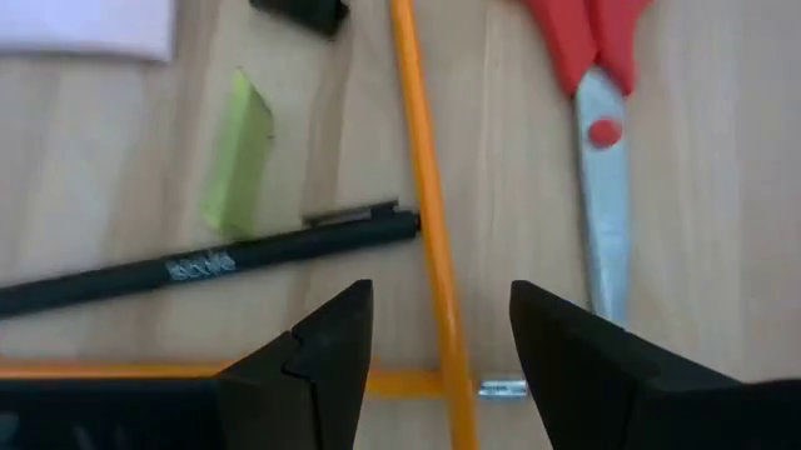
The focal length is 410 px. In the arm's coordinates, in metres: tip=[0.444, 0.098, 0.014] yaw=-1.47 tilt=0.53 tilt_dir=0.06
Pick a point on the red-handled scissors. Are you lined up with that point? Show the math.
Red-handled scissors: at (598, 113)
Spot straight below the gripper: (435, 295)
Error right in the picture ≈ 0.055 m
Error up in the picture ≈ 0.061 m
Picture right, in the arm's axes = (cos(yaw), sin(yaw)) = (cos(-1.47), sin(-1.47)) = (0.101, -0.995)
Picture up, in the arm's axes = (-sin(yaw), cos(yaw)) = (0.995, 0.101)
Move = error right × picture right + error up × picture up = 0.055 × (0.101, -0.995) + 0.061 × (0.995, 0.101) = (0.066, -0.049) m
Target = tip + move = (0.444, 0.098) + (0.066, -0.049) = (0.510, 0.049) m
Length of the move = √(0.066² + (-0.049)²) = 0.082 m
Lined up (within 0.02 m)? 0.082 ≥ 0.02, so no
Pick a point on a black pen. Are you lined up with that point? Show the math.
Black pen: at (214, 265)
Spot straight below the gripper: (435, 295)
Error right in the picture ≈ -0.066 m
Error up in the picture ≈ 0.009 m
Picture right, in the arm's axes = (cos(yaw), sin(yaw)) = (cos(-1.47), sin(-1.47)) = (0.101, -0.995)
Picture up, in the arm's axes = (-sin(yaw), cos(yaw)) = (0.995, 0.101)
Move = error right × picture right + error up × picture up = -0.066 × (0.101, -0.995) + 0.009 × (0.995, 0.101) = (0.002, 0.067) m
Target = tip + move = (0.444, 0.098) + (0.002, 0.067) = (0.446, 0.165) m
Length of the move = √(0.002² + 0.067²) = 0.067 m
Lined up (within 0.02 m)? 0.067 ≥ 0.02, so no
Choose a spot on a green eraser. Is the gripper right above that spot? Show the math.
Green eraser: at (238, 149)
Spot straight below the gripper: (435, 295)
Error right in the picture ≈ -0.058 m
Error up in the picture ≈ 0.041 m
Picture right, in the arm's axes = (cos(yaw), sin(yaw)) = (cos(-1.47), sin(-1.47)) = (0.101, -0.995)
Picture up, in the arm's axes = (-sin(yaw), cos(yaw)) = (0.995, 0.101)
Move = error right × picture right + error up × picture up = -0.058 × (0.101, -0.995) + 0.041 × (0.995, 0.101) = (0.035, 0.062) m
Target = tip + move = (0.444, 0.098) + (0.035, 0.062) = (0.479, 0.160) m
Length of the move = √(0.035² + 0.062²) = 0.071 m
Lined up (within 0.02 m)? 0.071 ≥ 0.02, so no
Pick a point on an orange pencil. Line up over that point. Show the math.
Orange pencil: at (423, 214)
Spot straight below the gripper: (435, 295)
Error right in the picture ≈ -0.003 m
Error up in the picture ≈ 0.025 m
Picture right, in the arm's axes = (cos(yaw), sin(yaw)) = (cos(-1.47), sin(-1.47)) = (0.101, -0.995)
Picture up, in the arm's axes = (-sin(yaw), cos(yaw)) = (0.995, 0.101)
Move = error right × picture right + error up × picture up = -0.003 × (0.101, -0.995) + 0.025 × (0.995, 0.101) = (0.025, 0.006) m
Target = tip + move = (0.444, 0.098) + (0.025, 0.006) = (0.469, 0.104) m
Length of the move = √(0.025² + 0.006²) = 0.026 m
Lined up to begin with (within 0.02 m)? 0.026 ≥ 0.02, so no
